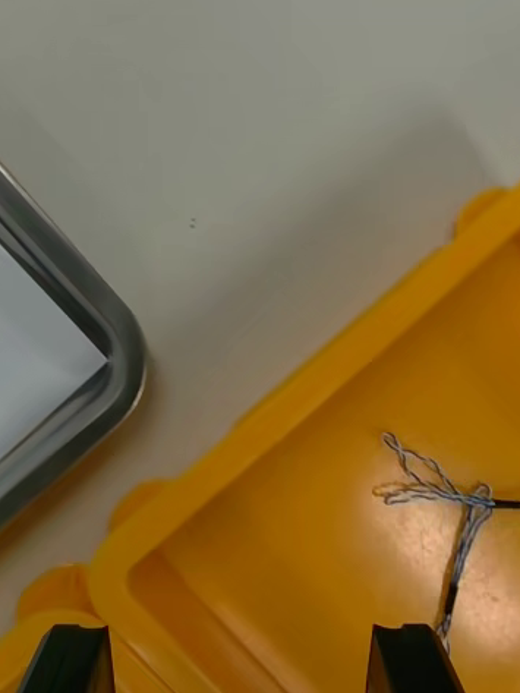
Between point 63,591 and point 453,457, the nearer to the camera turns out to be point 63,591.
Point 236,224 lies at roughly thirty centimetres from the camera.
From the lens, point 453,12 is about thirty-three centimetres away.
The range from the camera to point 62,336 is twenty-eight centimetres.
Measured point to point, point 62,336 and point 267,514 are fourteen centimetres apart.
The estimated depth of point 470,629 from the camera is thirty-four centimetres.
